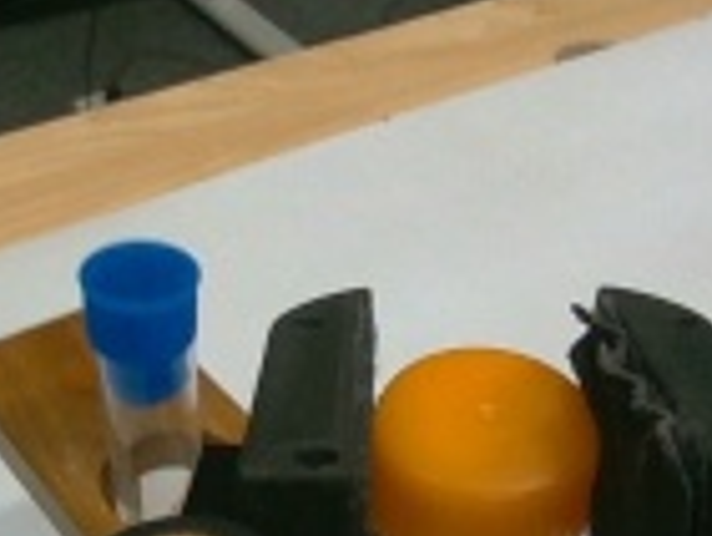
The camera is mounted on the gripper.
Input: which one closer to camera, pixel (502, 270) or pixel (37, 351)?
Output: Pixel (37, 351)
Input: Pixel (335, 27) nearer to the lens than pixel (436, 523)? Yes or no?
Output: No
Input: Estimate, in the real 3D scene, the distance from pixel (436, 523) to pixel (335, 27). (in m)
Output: Approximately 1.905 m
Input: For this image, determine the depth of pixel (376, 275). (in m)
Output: Approximately 0.360 m
